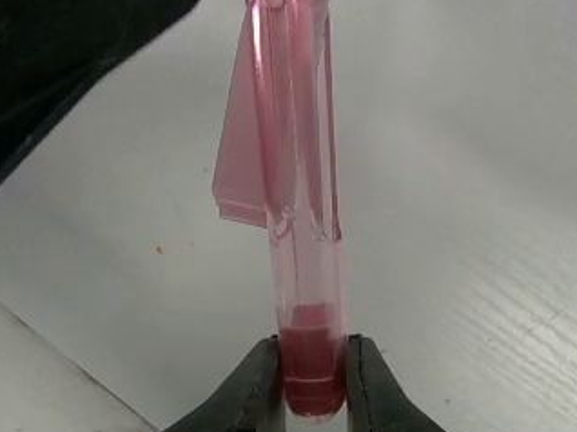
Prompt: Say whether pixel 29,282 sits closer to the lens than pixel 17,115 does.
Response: no

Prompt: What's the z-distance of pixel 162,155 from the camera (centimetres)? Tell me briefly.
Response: 27.6 centimeters from the camera.

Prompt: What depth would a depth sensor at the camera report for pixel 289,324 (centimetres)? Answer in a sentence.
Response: Its depth is about 13.3 centimeters.

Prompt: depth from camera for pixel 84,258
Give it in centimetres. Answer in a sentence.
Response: I'd estimate 30.5 centimeters.

